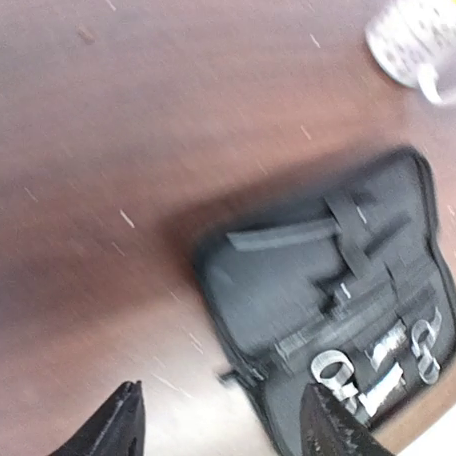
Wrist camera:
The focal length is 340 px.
left or right to line up w/ the white patterned mug? right
From the tips of the fingers, how far is it to the black case near <269, 270>? roughly 12.9cm
Please estimate how far the white patterned mug lies ahead of the gripper tips along its pointing axis. roughly 22.1cm
